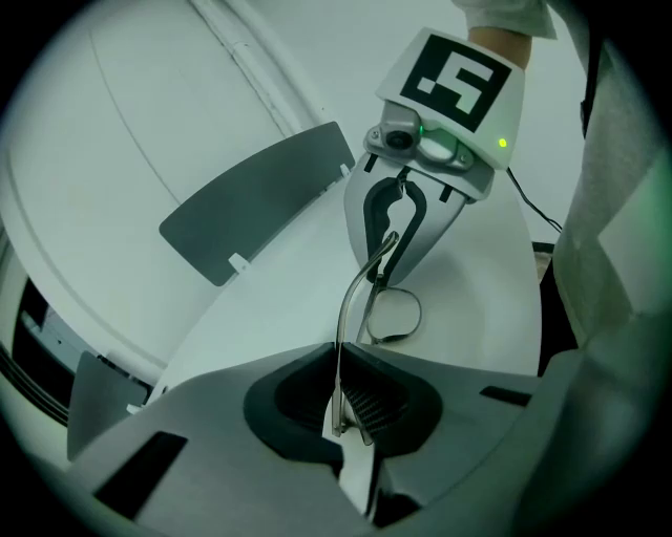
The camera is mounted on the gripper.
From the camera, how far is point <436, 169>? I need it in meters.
Maybe 0.096 m.
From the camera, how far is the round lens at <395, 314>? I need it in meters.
Maybe 0.152 m.
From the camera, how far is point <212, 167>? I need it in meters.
Maybe 0.420 m.
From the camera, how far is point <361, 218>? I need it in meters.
Maybe 0.137 m.
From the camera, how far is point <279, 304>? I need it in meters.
Maybe 0.251 m.
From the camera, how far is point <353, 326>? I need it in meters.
Maybe 0.164 m.
